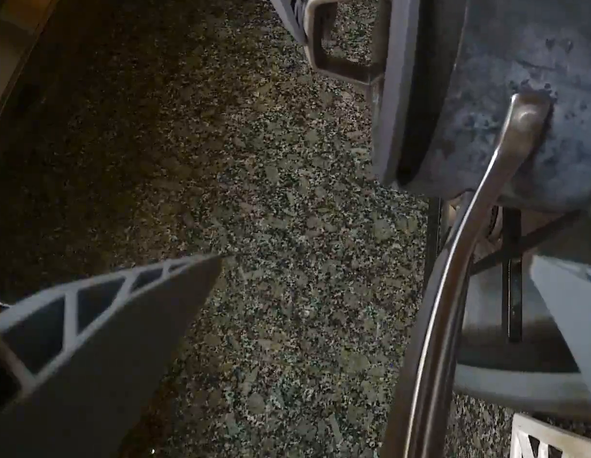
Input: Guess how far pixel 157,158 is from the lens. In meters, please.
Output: 0.659 m
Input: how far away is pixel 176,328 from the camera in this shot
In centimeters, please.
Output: 10.6 cm
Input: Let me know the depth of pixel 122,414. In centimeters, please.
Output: 8.6 cm
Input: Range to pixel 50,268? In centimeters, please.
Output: 62.1 cm
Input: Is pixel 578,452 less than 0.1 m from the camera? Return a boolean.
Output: False
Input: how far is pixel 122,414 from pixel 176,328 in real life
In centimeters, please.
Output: 2.3 cm
